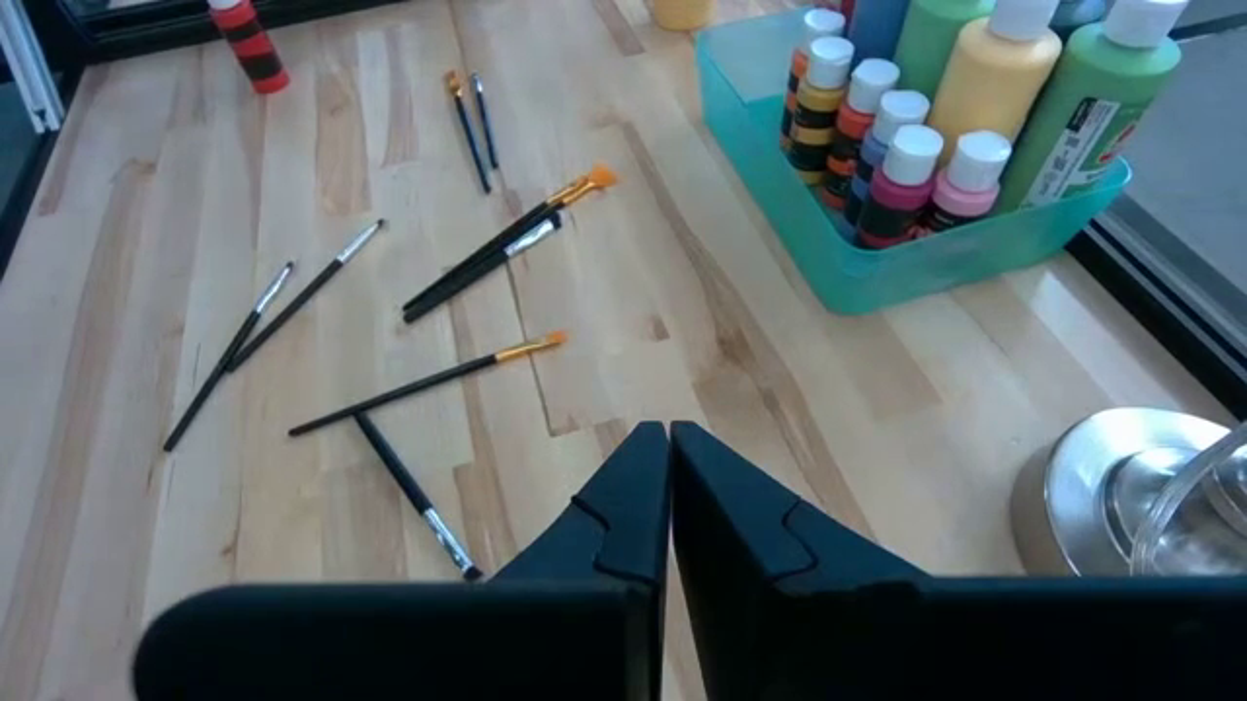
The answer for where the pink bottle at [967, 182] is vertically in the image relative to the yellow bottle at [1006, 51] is down.
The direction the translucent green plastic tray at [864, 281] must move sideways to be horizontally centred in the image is left.
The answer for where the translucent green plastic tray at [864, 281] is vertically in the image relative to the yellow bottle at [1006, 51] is down.
